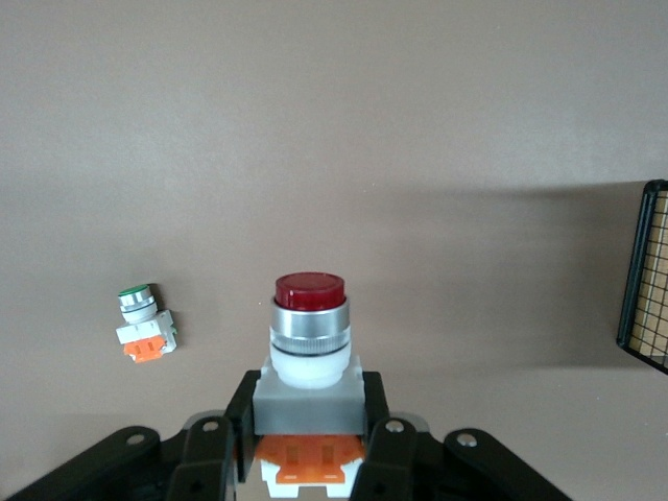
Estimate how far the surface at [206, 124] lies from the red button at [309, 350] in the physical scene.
Around 11 in.
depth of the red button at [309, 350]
Close to 5 in.
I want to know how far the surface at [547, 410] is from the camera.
That's 16 in.
